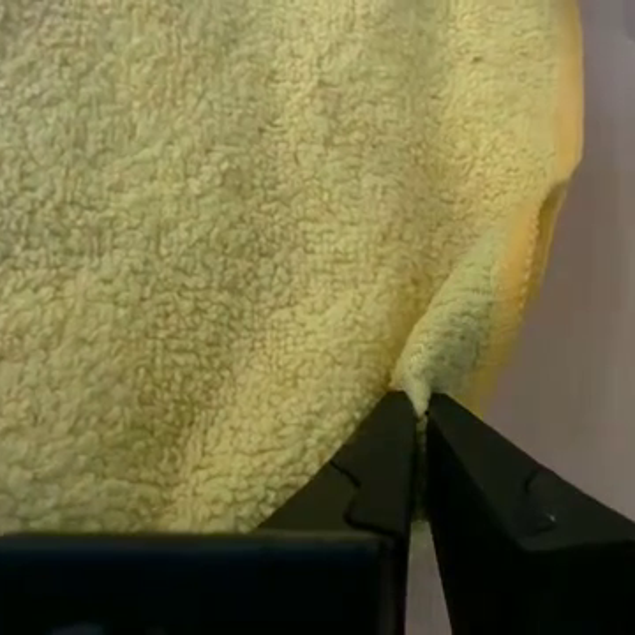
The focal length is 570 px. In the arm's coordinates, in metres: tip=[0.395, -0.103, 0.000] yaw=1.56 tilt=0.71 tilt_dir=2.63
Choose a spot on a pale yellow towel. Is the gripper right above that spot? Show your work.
Pale yellow towel: at (126, 249)
Spot straight below the gripper: (410, 425)
Offset right in the image ~ -0.056 m
Offset up in the image ~ 0.028 m
Image right, in the arm's axes = (cos(yaw), sin(yaw)) = (cos(1.56), sin(1.56)) = (0.011, 1.000)
Image up, in the arm's axes = (-sin(yaw), cos(yaw)) = (-1.000, 0.011)
Move = offset right * image right + offset up * image up = -0.056 * (0.011, 1.000) + 0.028 * (-1.000, 0.011) = (-0.029, -0.056) m
Goal = tip + move = (0.395, -0.103) + (-0.029, -0.056) = (0.366, -0.159) m
Length of the move = sqrt((-0.029)**2 + (-0.056)**2) = 0.063 m
Lined up (within 0.02 m)? 0.063 >= 0.02, so no
